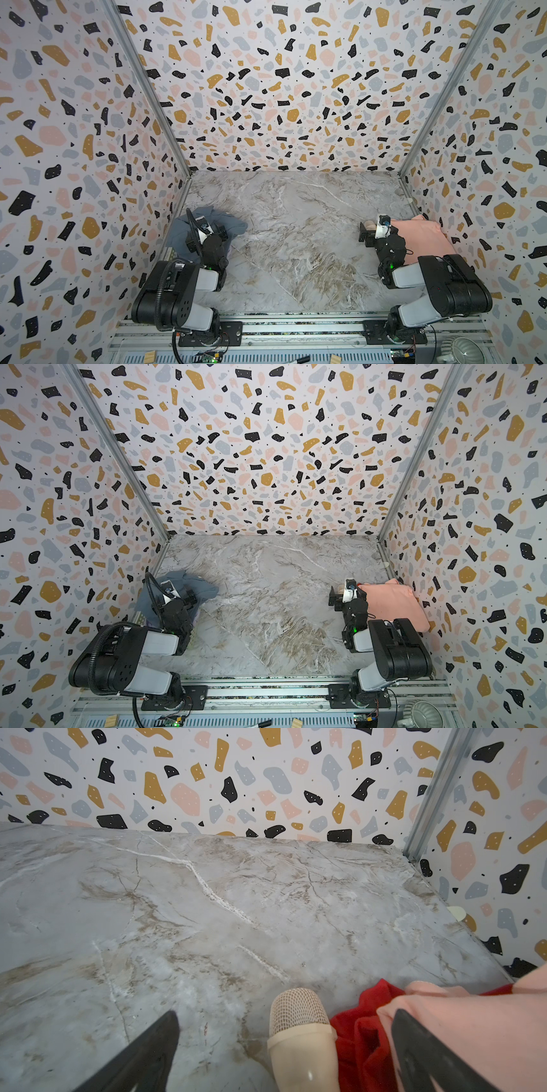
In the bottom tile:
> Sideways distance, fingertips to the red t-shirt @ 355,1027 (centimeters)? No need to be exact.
right: 5
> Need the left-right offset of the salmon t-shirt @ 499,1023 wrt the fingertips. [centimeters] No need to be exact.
right: 13
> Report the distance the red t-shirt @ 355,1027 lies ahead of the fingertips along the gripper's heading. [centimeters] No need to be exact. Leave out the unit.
4
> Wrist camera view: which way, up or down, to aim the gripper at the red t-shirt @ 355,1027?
down
